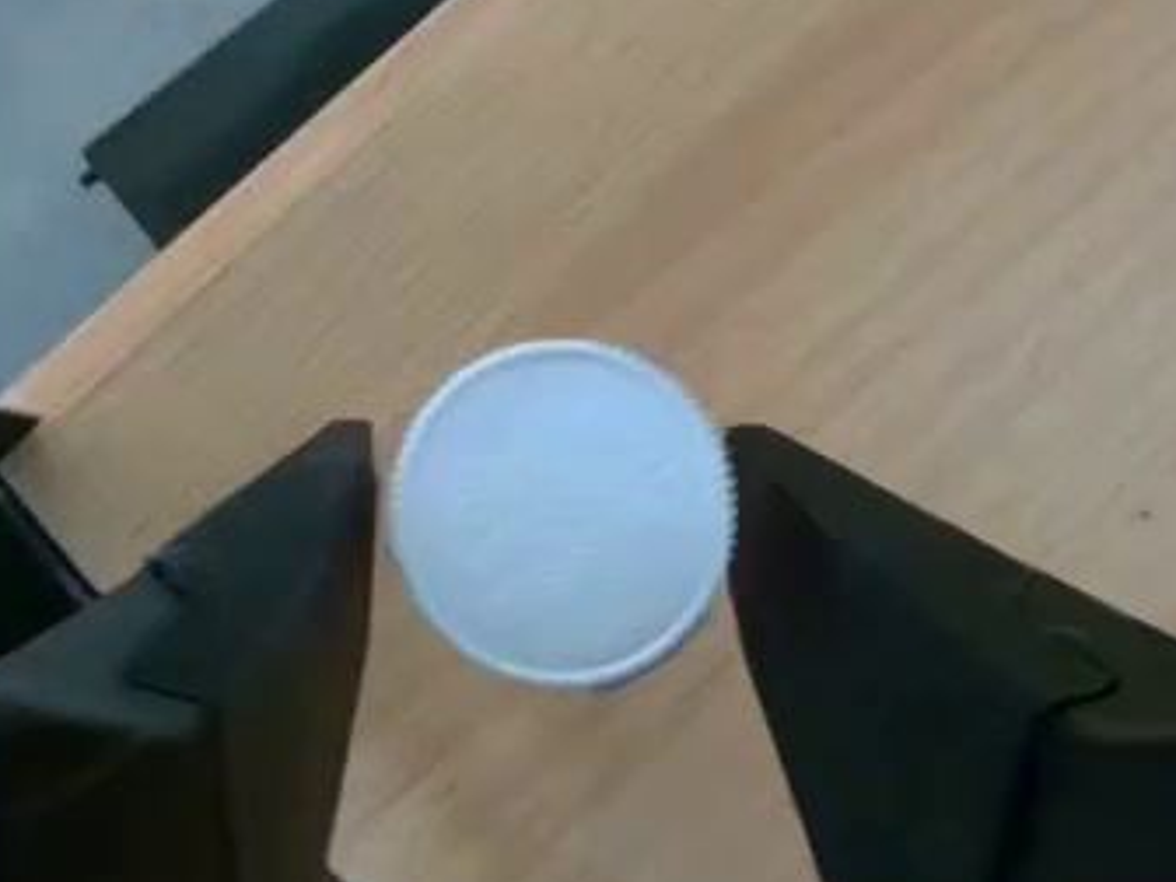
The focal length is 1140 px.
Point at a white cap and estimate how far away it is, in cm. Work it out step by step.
Location: (565, 512)
Endpoints: (395, 470), (724, 552)
Span in the image = sqrt((724 - 395)**2 + (552 - 470)**2) = 339 px
True span ~ 2.5 cm
Depth = focal length * true span / span in the image = 1140 * 2.5 / 339 = 8.4 cm
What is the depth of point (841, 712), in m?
0.08
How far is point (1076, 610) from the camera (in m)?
0.07
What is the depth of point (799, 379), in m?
0.15
